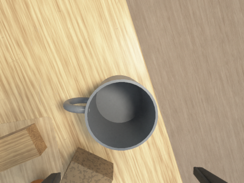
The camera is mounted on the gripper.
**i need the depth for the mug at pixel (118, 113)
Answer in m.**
0.303 metres

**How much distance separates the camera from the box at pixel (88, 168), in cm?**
26.8 centimetres

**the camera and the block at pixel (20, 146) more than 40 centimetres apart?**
no

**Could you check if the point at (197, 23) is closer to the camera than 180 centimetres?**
yes

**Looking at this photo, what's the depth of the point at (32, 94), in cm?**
29.6 centimetres

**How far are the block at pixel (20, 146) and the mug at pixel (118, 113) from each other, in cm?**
16.6 centimetres

